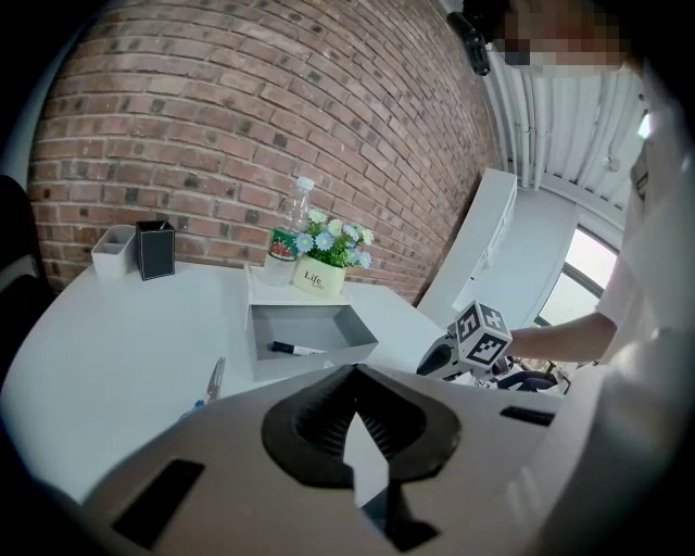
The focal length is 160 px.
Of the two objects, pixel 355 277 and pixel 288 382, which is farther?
pixel 355 277

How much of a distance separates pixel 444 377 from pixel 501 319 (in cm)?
14.2

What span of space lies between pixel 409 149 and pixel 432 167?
222 mm

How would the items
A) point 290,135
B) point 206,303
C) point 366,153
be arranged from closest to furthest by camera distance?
point 206,303
point 290,135
point 366,153

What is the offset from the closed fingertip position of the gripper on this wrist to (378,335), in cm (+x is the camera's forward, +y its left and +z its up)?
(34.7, -7.2, -10.5)

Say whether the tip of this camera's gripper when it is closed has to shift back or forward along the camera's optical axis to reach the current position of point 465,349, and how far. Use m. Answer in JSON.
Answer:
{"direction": "forward", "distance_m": 0.097}

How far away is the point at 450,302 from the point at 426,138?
1.099 m

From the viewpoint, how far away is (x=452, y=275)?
1157mm

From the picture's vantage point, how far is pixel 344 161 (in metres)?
0.492

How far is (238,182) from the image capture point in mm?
359

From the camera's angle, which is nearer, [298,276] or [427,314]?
[298,276]

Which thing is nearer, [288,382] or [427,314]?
[288,382]

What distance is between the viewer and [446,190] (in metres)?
0.892

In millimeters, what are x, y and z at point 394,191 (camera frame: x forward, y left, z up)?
(680, -200, 407)

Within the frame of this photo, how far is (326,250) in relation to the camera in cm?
30.8

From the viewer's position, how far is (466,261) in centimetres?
108.4

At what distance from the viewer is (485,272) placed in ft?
5.522

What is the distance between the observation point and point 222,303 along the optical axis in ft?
1.013

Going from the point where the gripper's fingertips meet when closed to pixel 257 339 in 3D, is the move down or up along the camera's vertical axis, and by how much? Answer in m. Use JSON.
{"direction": "down", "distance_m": 0.053}

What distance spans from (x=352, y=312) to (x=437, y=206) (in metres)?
0.928

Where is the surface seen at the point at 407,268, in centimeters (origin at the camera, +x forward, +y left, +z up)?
(106.5, -38.3, 7.9)

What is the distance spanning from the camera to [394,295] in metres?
0.853

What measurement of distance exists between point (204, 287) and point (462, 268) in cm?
144.0

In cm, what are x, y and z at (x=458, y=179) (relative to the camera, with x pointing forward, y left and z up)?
(90.8, -74.9, 70.2)

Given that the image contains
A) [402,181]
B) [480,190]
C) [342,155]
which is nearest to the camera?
[342,155]

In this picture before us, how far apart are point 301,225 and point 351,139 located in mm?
418

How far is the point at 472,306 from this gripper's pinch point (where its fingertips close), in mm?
226
